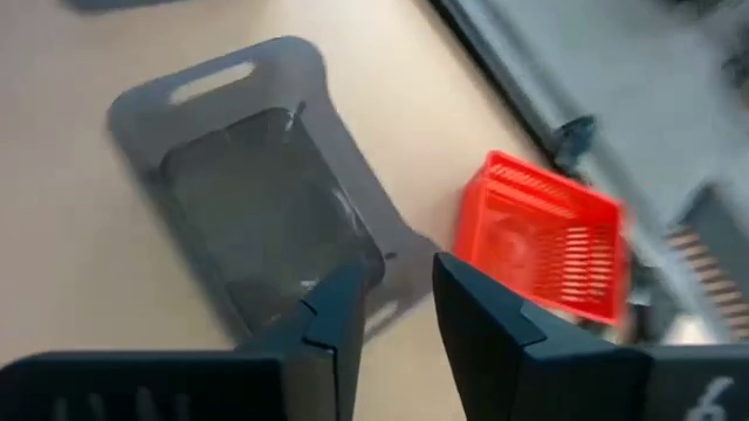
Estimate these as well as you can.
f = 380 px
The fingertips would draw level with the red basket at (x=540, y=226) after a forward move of 247 mm.
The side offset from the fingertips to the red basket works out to 152 mm right.
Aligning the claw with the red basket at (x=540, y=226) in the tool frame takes 152 mm right and 91 mm down.
